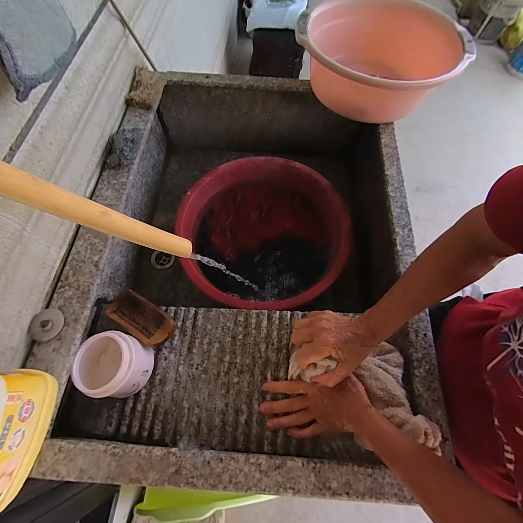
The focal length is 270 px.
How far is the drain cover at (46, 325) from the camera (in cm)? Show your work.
Edge pixels: (29, 325), (63, 325)
True size across the view ≈ 5.1 cm
Size in the image = 63 - 29 = 34 px
Depth = focal length * true size / size in the image = 270 * 5.1 / 34 = 40.5 cm
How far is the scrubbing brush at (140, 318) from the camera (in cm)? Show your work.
Edge pixels: (116, 297), (167, 339)
True size across the view ≈ 11.7 cm
Size in the image = sqrt((167 - 116)^2 + (339 - 297)^2) = 66 px
Depth = focal length * true size / size in the image = 270 * 11.7 / 66 = 47.9 cm
